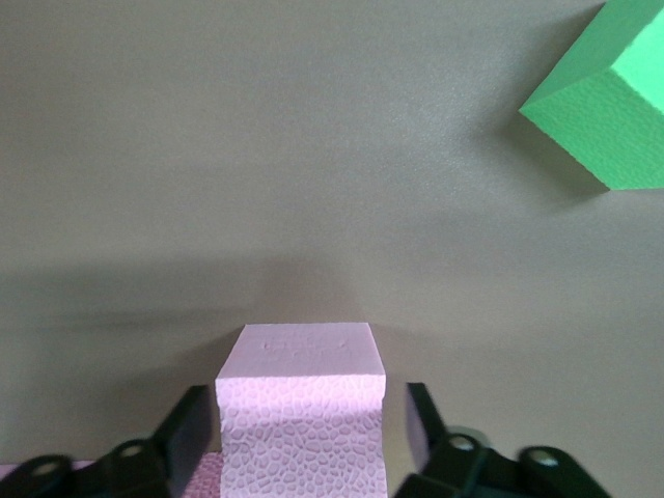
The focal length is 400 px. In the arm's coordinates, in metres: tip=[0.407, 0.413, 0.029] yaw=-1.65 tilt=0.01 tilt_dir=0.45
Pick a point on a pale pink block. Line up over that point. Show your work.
Pale pink block: pixel (300, 359)
Going straight down, the gripper lands at: (307, 396)
Gap right in the picture ≈ -0.002 m
Gap up in the picture ≈ 0.021 m
Picture right, in the arm's axes = (cos(yaw), sin(yaw)) = (cos(-1.65), sin(-1.65)) = (-0.079, -0.997)
Picture up, in the arm's axes = (-sin(yaw), cos(yaw)) = (0.997, -0.079)
Move = gap right × picture right + gap up × picture up = -0.002 × (-0.079, -0.997) + 0.021 × (0.997, -0.079) = (0.021, 0.000) m
Target = tip + move = (0.407, 0.413) + (0.021, 0.000) = (0.428, 0.413) m
Distance to move = √(0.021² + 0.000²) = 0.021 m
Lined up to begin with (within 0.02 m)? 0.021 ≥ 0.02, so no
